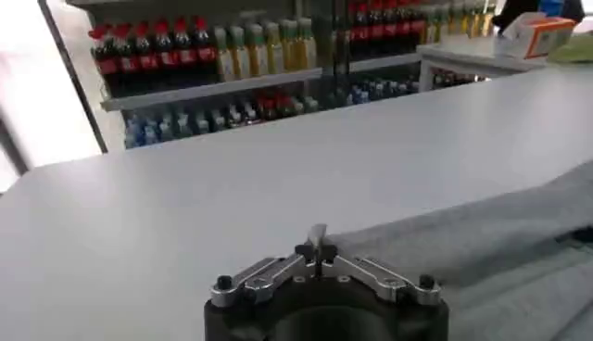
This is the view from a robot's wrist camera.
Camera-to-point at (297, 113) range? 1.40 m from the camera.
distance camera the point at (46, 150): It's roughly 1.72 m from the lens.
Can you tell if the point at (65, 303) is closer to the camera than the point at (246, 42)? yes
